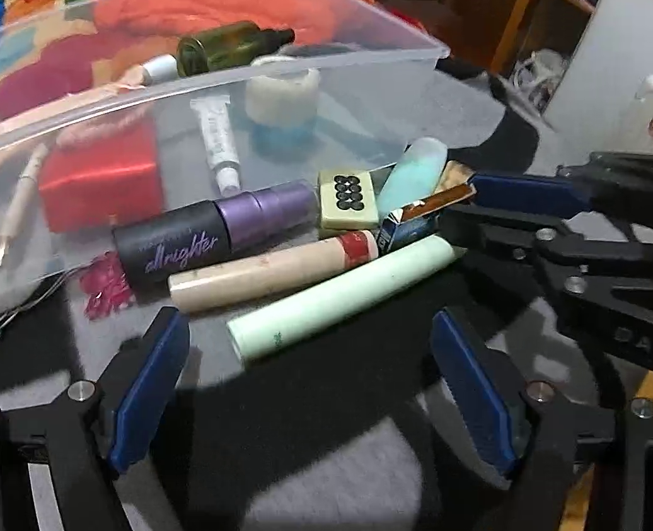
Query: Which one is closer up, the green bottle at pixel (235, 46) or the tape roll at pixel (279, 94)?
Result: tape roll
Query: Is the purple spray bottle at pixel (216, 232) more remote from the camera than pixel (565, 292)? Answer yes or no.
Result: Yes.
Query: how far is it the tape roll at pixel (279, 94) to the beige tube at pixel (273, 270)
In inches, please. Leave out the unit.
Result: 2.6
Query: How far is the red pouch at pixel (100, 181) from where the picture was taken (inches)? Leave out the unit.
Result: 4.8
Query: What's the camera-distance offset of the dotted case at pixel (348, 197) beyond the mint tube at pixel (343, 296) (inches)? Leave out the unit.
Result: 1.1
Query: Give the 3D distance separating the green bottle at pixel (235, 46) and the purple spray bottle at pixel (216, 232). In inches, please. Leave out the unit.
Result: 5.9
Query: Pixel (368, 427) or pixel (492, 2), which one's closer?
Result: pixel (368, 427)
